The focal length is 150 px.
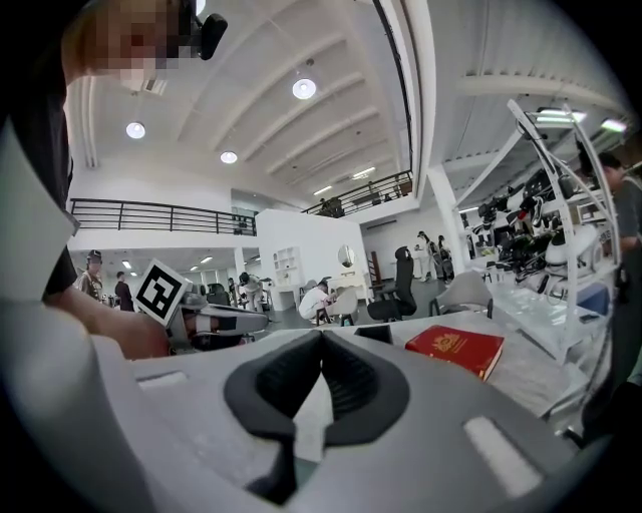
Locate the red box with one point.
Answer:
(456, 348)

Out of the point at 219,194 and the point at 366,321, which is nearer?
the point at 366,321

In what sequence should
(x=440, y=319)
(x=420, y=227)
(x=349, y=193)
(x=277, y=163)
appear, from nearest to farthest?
(x=440, y=319) < (x=420, y=227) < (x=349, y=193) < (x=277, y=163)

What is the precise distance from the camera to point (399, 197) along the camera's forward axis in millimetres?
4800

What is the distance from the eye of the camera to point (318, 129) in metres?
5.037

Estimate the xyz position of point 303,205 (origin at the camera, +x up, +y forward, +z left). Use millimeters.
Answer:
(3051, 8929, 1118)

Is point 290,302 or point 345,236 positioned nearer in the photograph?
point 345,236

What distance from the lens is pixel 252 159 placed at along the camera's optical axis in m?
5.924

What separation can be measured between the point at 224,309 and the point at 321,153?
25.520ft

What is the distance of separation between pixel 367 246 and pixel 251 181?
6.000 metres

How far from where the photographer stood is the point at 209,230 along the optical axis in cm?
453.5

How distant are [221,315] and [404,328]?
0.766 metres

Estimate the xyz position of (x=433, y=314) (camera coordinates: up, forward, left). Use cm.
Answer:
(-99.8, 213.3, -191.0)

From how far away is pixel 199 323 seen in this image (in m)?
0.153

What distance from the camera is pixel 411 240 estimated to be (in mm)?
5111

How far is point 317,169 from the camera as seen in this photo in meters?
7.296

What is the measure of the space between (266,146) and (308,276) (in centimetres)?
566.9

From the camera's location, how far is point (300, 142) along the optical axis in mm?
5580
